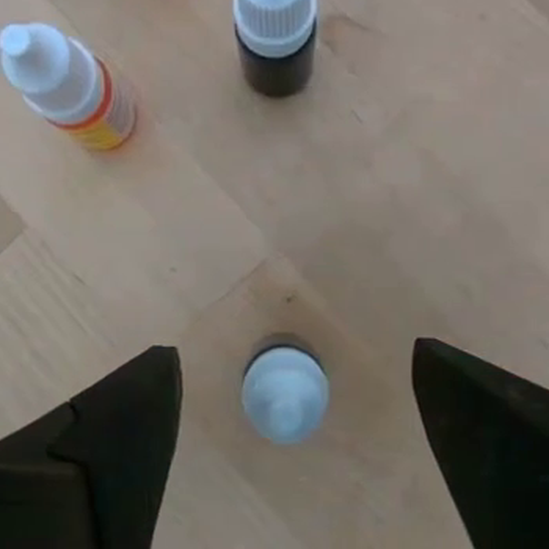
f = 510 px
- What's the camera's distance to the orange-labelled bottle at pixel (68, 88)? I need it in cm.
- 10.2 cm
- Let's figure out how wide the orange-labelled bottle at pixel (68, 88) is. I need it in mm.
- 17 mm
